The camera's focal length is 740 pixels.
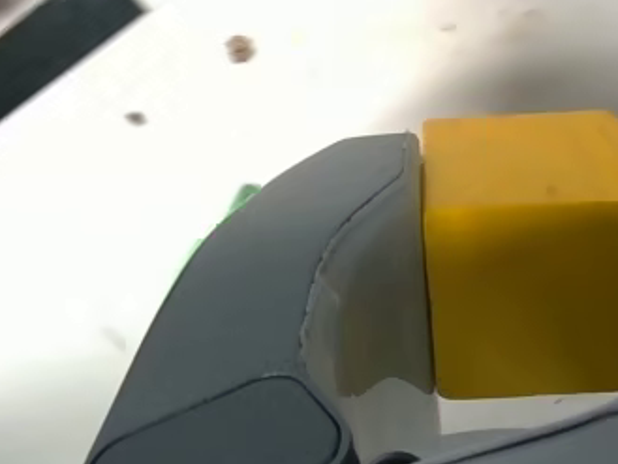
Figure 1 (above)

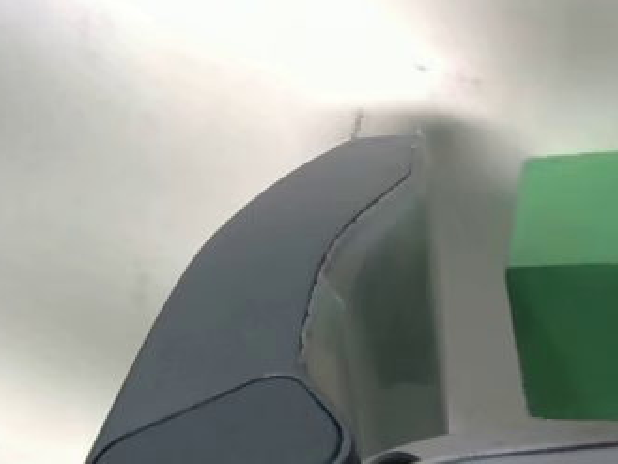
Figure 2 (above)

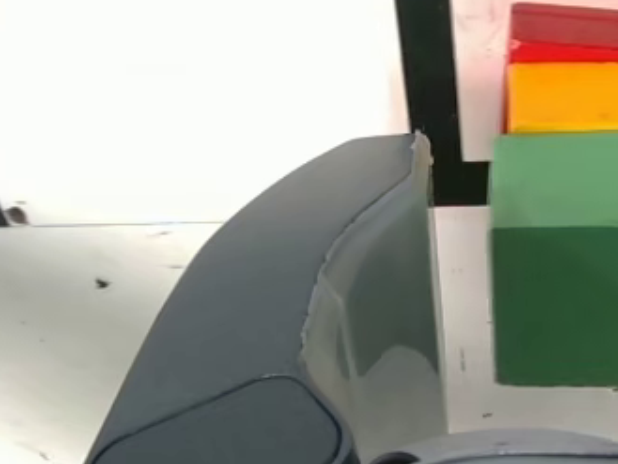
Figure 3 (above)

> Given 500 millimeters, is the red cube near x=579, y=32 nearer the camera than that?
Yes.
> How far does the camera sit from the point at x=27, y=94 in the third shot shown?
Estimated at 283 millimeters.
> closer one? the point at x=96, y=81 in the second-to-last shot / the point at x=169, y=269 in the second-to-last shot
The point at x=96, y=81 in the second-to-last shot is closest.
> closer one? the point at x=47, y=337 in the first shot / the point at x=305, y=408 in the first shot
I'd say the point at x=305, y=408 in the first shot.
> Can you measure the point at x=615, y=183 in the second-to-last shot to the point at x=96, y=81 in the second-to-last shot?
121 millimeters
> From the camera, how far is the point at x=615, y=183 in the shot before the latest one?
The camera is 140 millimeters from the point at x=615, y=183 in the shot before the latest one.
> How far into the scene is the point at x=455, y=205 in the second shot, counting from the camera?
170 millimeters.
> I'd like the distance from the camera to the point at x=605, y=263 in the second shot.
Approximately 121 millimeters.
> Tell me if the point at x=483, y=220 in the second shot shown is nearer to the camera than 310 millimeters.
Yes.
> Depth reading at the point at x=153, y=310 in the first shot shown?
I'd say 260 millimeters.
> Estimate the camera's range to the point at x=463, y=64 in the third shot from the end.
I'd say 211 millimeters.
